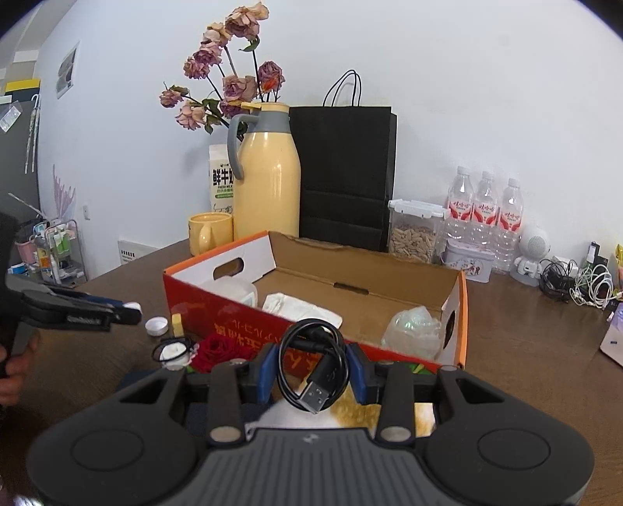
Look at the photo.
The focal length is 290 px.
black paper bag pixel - <347, 175>
